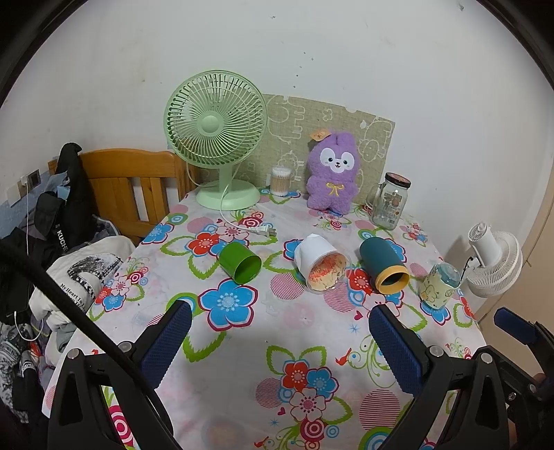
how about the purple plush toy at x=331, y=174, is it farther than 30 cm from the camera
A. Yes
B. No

A. Yes

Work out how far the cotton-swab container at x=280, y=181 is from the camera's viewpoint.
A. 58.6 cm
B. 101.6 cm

A. 58.6 cm

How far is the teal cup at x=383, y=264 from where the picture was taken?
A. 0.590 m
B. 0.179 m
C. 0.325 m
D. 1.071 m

C. 0.325 m

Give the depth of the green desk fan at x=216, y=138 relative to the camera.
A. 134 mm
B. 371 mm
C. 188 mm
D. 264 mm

B. 371 mm

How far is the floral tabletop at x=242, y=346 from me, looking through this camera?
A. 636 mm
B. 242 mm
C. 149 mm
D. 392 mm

B. 242 mm

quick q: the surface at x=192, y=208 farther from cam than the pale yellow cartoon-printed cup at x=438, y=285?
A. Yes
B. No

A. Yes

